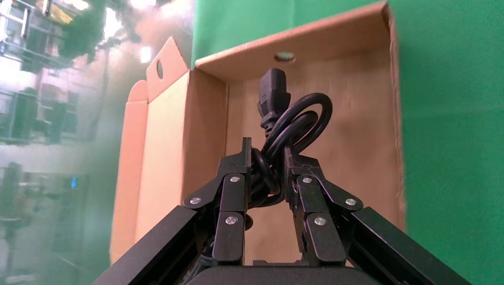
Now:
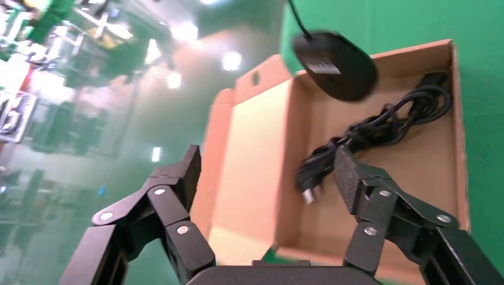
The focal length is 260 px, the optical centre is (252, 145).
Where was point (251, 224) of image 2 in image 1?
hidden
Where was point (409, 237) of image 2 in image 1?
on the gripper
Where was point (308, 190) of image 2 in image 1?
hidden
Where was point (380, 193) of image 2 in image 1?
on the gripper
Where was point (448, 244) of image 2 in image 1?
on the gripper
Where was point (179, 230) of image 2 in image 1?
on the gripper
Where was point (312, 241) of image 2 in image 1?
out of view
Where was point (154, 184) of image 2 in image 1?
on the gripper
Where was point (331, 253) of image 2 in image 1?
out of view
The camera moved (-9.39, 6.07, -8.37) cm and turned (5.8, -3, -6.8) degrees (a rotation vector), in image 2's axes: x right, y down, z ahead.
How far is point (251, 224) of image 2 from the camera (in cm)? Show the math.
In image 1: hidden, so can't triangulate
Estimated depth ≈ 33.7 cm
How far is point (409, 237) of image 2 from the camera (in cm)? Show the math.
In image 1: it moves with the camera, so can't triangulate
Estimated depth ≈ 10.4 cm
